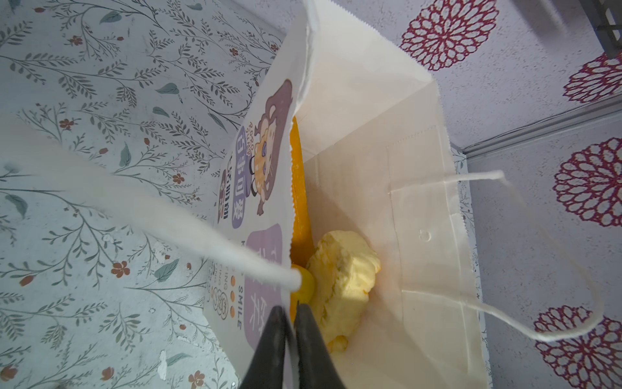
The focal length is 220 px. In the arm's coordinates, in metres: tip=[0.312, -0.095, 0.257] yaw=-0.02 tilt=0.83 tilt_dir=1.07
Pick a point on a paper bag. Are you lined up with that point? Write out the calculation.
Paper bag: pixel (359, 95)
Where the gripper would land if it went straight down: (258, 300)
Error right in the image ≈ 0.073 m
Error up in the image ≈ 0.142 m
Image right, in the arm's axes = (cos(yaw), sin(yaw)) = (cos(-0.02), sin(-0.02)) = (1.000, -0.020)
Image up, in the arm's axes = (-sin(yaw), cos(yaw)) = (0.020, 1.000)
Move = error right × image right + error up × image up = 0.073 × (1.000, -0.020) + 0.142 × (0.020, 1.000) = (0.076, 0.141) m
Target = tip + move = (0.312, -0.095) + (0.076, 0.141) = (0.388, 0.046) m
Distance to move = √(0.076² + 0.141²) = 0.160 m
Lined up (within 0.02 m)? 0.160 ≥ 0.02, so no
